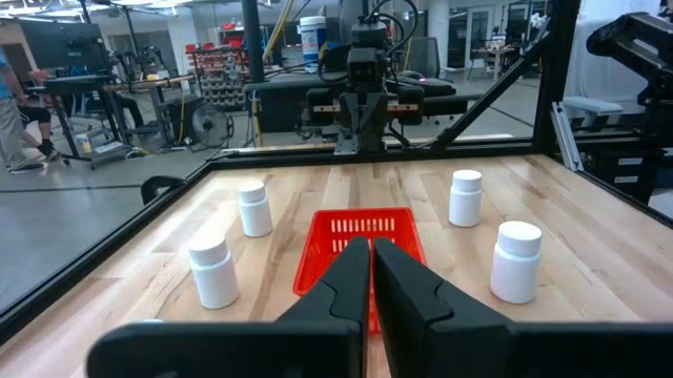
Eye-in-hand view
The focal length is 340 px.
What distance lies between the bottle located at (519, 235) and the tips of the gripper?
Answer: About 7.9 inches.
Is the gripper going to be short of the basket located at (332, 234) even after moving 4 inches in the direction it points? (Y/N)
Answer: Y.
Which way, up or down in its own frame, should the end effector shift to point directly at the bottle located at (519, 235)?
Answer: Down.
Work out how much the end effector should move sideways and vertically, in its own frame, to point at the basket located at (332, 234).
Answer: 0.7 inches left / 4.1 inches down.
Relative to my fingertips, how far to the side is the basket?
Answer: 0.7 inches left.
